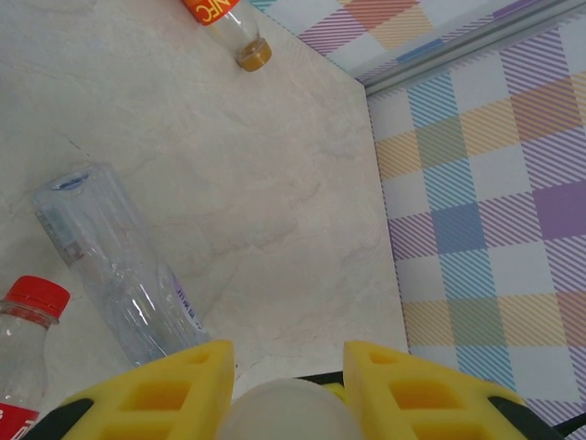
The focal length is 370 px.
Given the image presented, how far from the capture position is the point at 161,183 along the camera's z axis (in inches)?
12.92

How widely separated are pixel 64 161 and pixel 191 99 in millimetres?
154

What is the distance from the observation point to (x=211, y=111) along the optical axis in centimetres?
39.7

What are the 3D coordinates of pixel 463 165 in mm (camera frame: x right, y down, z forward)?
(327, -104, 704)

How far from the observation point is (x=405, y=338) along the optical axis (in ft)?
2.310

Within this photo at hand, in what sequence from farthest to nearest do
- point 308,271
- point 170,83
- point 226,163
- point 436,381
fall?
point 308,271, point 226,163, point 170,83, point 436,381

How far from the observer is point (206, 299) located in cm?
34.3

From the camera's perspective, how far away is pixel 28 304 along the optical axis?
0.194m

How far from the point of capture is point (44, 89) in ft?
0.859

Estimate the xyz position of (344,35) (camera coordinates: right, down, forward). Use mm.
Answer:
(88, -317, 626)

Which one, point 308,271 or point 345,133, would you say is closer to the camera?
point 308,271

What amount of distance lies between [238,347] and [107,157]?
0.709ft

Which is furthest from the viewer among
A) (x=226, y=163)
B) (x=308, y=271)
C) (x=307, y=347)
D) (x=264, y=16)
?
(x=264, y=16)

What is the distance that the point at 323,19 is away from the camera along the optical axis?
577mm

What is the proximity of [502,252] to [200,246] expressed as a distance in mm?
559

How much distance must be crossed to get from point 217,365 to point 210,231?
0.299m

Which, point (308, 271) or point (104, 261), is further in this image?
point (308, 271)

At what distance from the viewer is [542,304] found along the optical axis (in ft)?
2.032

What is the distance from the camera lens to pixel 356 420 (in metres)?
0.073

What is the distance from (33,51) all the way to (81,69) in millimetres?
33

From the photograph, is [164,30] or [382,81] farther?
[382,81]

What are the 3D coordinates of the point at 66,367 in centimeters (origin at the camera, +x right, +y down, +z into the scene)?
(-15.3, 9.9, 24.0)

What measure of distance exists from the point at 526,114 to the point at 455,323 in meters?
0.400
